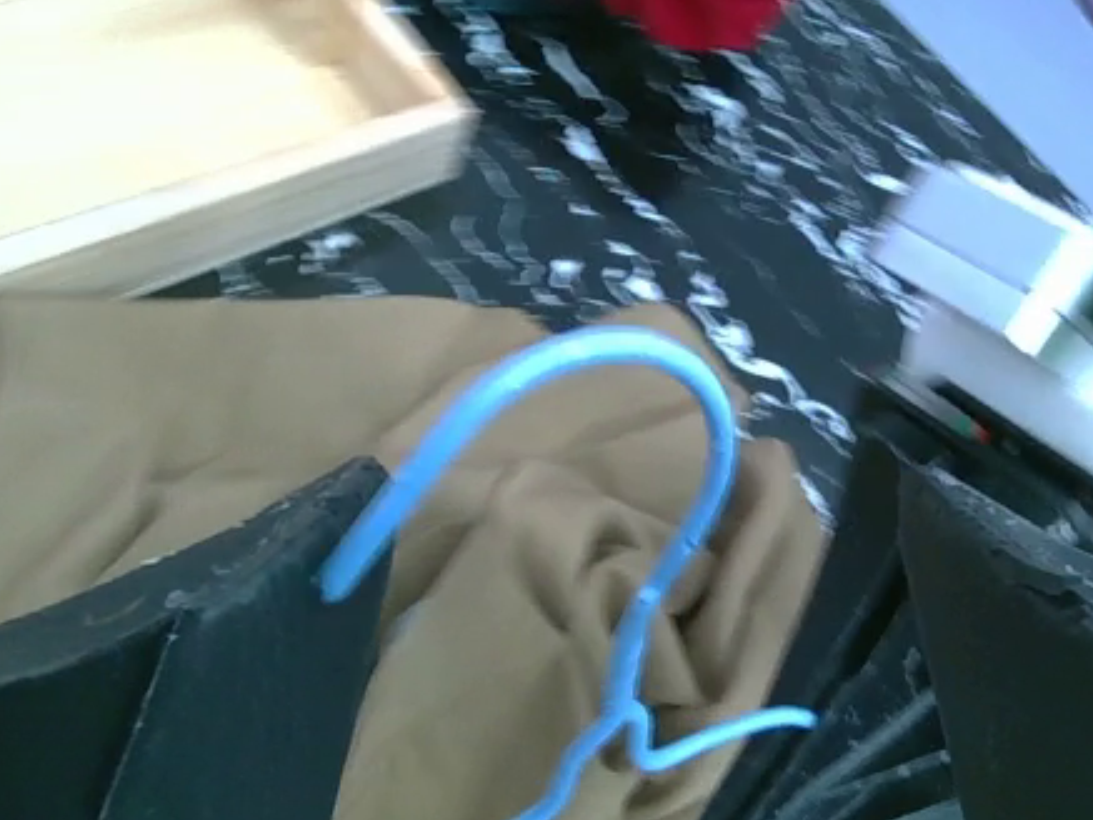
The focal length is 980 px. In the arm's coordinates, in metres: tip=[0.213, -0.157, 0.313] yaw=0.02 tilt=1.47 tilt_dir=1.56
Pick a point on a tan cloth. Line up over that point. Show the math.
Tan cloth: pixel (51, 446)
Spot straight below the gripper: (386, 783)
Error right in the image: about -0.142 m
Error up in the image: about 0.103 m
Image right, in the arm's axes = (cos(yaw), sin(yaw)) = (cos(0.02), sin(0.02)) = (1.000, 0.020)
Image up, in the arm's axes = (-sin(yaw), cos(yaw)) = (-0.020, 1.000)
Move = error right * image right + error up * image up = -0.142 * (1.000, 0.020) + 0.103 * (-0.020, 1.000) = (-0.144, 0.100) m
New position = tip + move = (0.213, -0.157) + (-0.144, 0.100) = (0.069, -0.057) m
Length of the move = sqrt((-0.144)^2 + 0.100^2) = 0.175 m
Lined up before moving (within 0.02 m)? 0.175 >= 0.02, so no
